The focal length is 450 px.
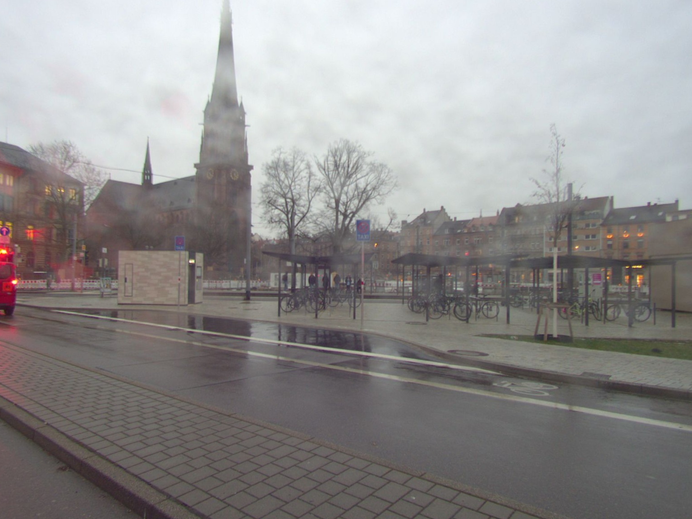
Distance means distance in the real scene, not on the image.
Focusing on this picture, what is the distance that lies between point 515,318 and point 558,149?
8379 millimetres

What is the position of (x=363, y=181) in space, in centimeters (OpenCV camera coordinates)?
(228, -1034, 6239)

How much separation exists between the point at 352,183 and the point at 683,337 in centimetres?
5097

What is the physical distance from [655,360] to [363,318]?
10724 mm

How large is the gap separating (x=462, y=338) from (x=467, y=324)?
16.2 feet

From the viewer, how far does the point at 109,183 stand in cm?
6495

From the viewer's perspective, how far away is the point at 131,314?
22453mm

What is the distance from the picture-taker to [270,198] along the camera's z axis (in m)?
62.9

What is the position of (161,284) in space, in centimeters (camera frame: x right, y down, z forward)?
(-959, 127, 2254)

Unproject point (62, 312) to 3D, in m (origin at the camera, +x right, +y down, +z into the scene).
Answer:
(-12.48, 2.29, 18.77)

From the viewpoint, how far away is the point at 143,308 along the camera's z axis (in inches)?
881

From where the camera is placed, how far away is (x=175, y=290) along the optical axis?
2250 centimetres

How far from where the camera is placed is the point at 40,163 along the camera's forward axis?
6345cm

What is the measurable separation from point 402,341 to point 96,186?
63.5 meters

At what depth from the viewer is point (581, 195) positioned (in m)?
13.0

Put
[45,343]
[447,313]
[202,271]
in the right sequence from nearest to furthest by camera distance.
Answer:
[45,343] → [447,313] → [202,271]

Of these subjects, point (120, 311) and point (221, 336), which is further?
point (120, 311)

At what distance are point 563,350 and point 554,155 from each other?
215 inches

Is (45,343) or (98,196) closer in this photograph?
(45,343)

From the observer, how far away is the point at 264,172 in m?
64.5

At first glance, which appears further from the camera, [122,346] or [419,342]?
[122,346]

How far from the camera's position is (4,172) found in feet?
234

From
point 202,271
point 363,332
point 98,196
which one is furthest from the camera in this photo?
point 98,196
